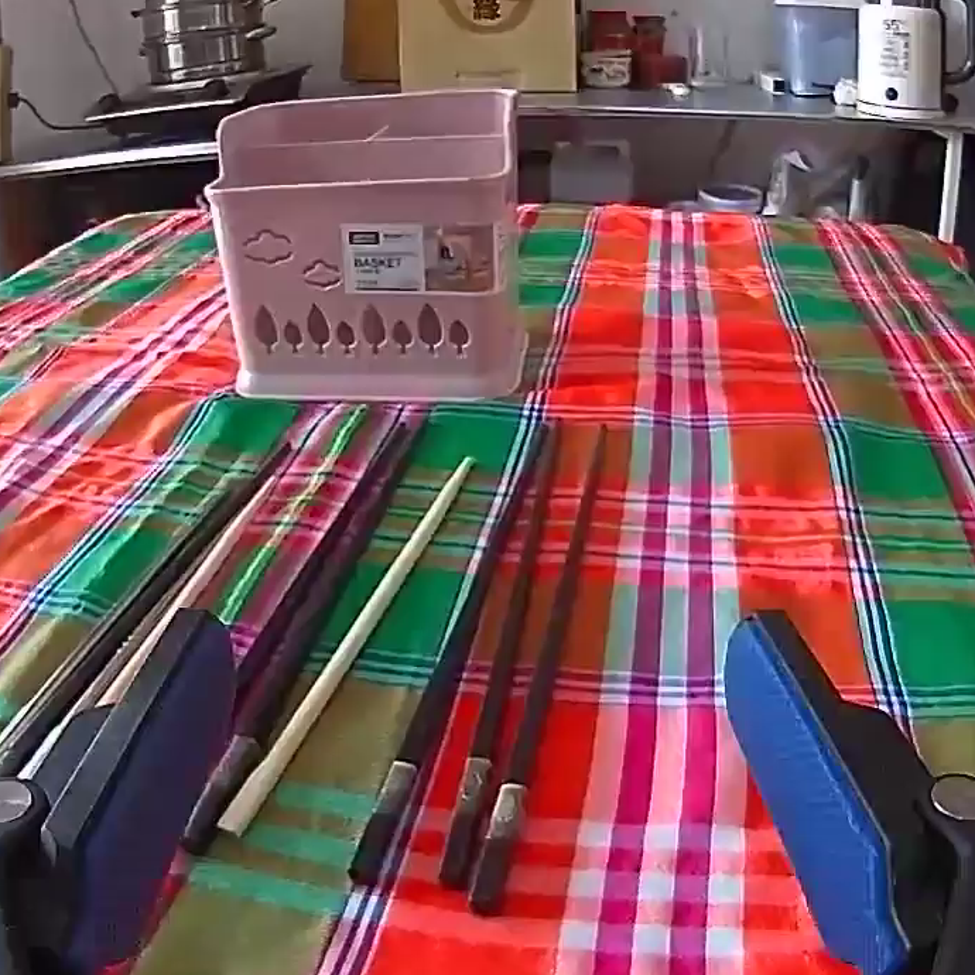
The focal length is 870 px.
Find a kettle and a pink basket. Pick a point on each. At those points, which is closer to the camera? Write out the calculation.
Kettle: pixel (899, 24), depth ≈ 110.5 cm
Pink basket: pixel (365, 222), depth ≈ 39.0 cm
Compare the depths: 39.0 < 110.5
Closer: pink basket
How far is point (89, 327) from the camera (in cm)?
54.0
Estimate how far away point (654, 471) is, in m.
0.350
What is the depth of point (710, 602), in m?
0.276
